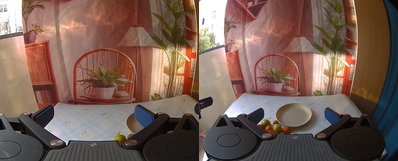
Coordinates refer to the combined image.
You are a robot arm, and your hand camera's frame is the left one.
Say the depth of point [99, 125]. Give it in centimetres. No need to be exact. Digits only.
57
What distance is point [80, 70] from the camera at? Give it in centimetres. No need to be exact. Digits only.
79
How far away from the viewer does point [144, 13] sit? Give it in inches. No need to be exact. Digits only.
26
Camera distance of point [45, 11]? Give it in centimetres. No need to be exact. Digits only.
65
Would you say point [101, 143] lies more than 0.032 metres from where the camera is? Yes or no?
yes
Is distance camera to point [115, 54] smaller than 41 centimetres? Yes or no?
no
